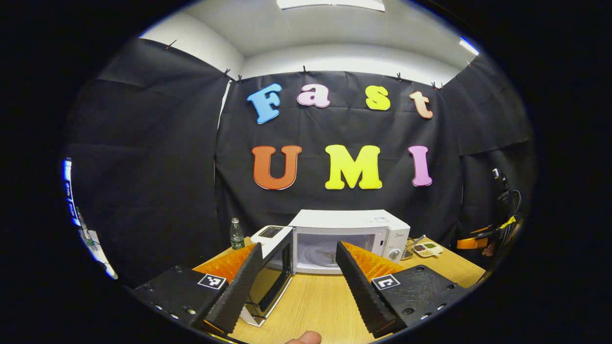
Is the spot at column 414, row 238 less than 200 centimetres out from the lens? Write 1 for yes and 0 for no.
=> 1
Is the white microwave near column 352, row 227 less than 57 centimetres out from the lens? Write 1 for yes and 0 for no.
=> 1
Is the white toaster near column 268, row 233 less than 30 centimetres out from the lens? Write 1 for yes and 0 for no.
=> 0
